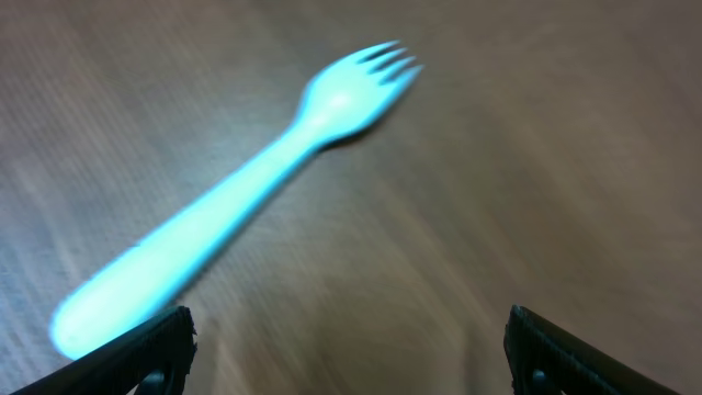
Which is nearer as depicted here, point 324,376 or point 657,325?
point 324,376

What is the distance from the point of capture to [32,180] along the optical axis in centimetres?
11.9

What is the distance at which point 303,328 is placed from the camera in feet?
0.405

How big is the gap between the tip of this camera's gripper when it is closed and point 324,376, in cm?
3.9

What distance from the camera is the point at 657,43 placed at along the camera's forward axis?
183 millimetres

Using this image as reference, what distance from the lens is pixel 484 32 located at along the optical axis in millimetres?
165

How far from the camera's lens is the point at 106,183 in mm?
123

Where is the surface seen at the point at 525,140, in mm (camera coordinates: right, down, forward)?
(77, -25, 156)

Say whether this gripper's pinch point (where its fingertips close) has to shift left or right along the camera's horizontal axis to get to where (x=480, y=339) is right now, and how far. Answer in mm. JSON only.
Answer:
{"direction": "right", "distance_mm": 50}

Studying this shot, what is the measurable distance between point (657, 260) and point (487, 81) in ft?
0.356

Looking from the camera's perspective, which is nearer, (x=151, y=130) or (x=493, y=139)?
(x=151, y=130)

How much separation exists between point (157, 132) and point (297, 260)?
69 mm

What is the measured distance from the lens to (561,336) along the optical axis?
0.074 m

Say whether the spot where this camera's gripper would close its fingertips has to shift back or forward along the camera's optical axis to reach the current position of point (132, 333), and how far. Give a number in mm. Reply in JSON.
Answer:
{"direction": "back", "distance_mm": 20}

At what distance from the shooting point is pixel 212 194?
127 millimetres

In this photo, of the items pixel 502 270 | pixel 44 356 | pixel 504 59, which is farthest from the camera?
pixel 504 59

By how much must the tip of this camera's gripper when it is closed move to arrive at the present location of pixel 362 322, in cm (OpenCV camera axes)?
(0.5, 1.0, 3.2)

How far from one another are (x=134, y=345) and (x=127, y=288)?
0.050 meters

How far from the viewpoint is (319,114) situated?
13.5cm

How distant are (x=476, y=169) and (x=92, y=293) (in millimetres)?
146

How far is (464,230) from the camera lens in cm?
14.2

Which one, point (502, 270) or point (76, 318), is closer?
point (76, 318)

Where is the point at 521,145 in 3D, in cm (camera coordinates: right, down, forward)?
(7.4, -2.3, 15.5)

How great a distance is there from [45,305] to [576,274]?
7.61 inches

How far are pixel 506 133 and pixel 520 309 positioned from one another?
9.0cm

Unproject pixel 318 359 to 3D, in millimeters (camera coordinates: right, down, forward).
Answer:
(-11, 55, 122)

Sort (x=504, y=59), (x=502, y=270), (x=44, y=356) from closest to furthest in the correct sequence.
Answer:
1. (x=44, y=356)
2. (x=502, y=270)
3. (x=504, y=59)
